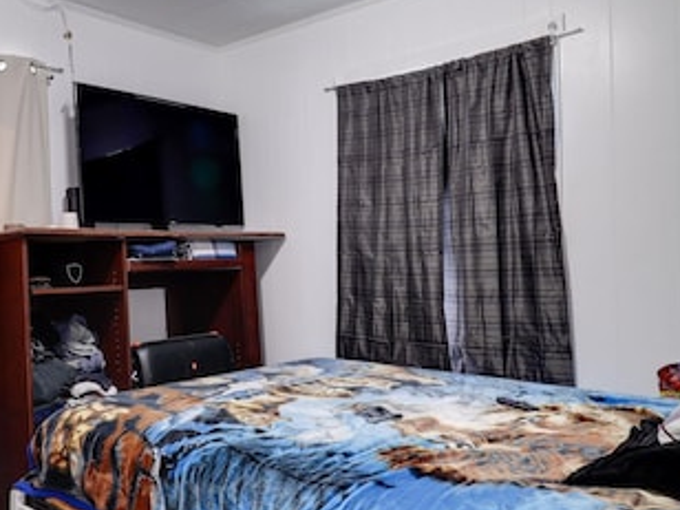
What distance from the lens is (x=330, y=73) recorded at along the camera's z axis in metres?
3.67

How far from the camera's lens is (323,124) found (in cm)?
368

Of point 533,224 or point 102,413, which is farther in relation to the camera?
point 533,224

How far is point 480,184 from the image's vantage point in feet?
10.3

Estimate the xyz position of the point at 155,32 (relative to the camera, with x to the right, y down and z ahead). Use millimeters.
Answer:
(-1085, -1304, 3703)

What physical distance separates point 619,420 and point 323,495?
40.2 inches

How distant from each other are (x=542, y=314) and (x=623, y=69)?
104 centimetres

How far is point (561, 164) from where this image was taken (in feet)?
9.93

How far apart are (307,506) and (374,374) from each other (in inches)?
55.4

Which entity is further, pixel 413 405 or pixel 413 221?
pixel 413 221

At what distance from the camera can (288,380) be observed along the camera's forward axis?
2.68m

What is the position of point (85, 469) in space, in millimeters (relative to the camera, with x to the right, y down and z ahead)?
(-810, 682, 1952)

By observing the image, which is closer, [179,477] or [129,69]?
[179,477]

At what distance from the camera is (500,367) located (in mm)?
3068

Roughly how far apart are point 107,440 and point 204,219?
6.14ft

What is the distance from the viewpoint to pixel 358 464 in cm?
160

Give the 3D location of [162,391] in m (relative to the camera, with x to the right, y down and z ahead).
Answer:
(-0.68, 0.52, 2.39)

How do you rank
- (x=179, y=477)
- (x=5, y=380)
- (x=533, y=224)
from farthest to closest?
1. (x=533, y=224)
2. (x=5, y=380)
3. (x=179, y=477)

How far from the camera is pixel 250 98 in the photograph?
4.00 m

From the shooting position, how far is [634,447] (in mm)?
1561

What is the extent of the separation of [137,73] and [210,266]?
46.9 inches

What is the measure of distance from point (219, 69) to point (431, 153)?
5.37 ft

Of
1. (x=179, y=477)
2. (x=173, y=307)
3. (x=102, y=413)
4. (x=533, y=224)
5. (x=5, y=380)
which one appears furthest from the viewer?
(x=173, y=307)
